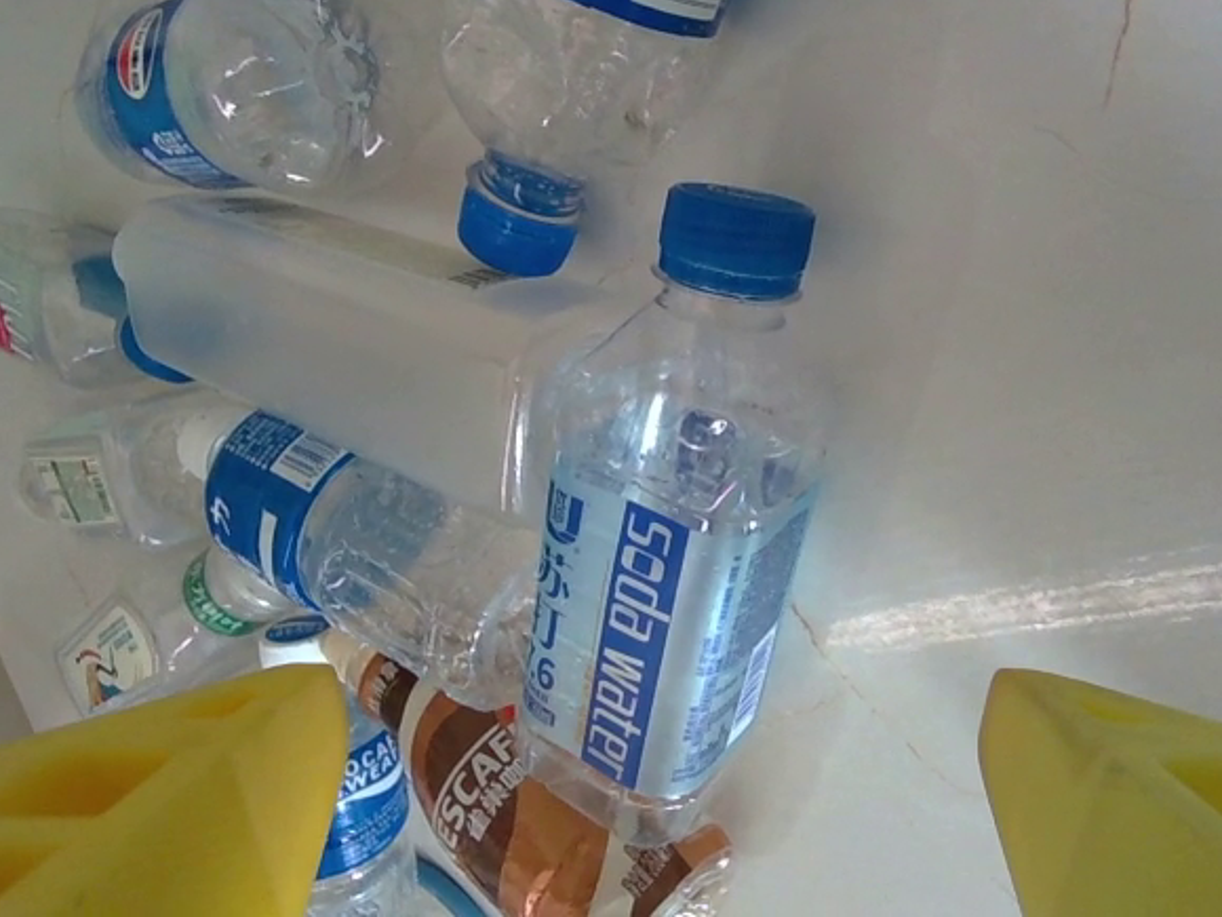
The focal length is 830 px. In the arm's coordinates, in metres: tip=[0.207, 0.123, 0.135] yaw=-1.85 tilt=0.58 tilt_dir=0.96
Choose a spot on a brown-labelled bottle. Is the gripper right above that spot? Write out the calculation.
Brown-labelled bottle: pixel (500, 823)
Spot straight below the gripper: (940, 429)
Error right in the image: about -0.100 m
Error up in the image: about -0.124 m
Image right, in the arm's axes = (cos(yaw), sin(yaw)) = (cos(-1.85), sin(-1.85)) = (-0.276, -0.961)
Image up, in the arm's axes = (-sin(yaw), cos(yaw)) = (0.961, -0.276)
Move = error right * image right + error up * image up = -0.100 * (-0.276, -0.961) + (-0.124) * (0.961, -0.276) = (-0.092, 0.130) m
Goal = tip + move = (0.207, 0.123) + (-0.092, 0.130) = (0.115, 0.253) m
Distance to move = sqrt((-0.092)^2 + 0.130^2) = 0.159 m
Lined up (within 0.02 m)? 0.159 >= 0.02, so no
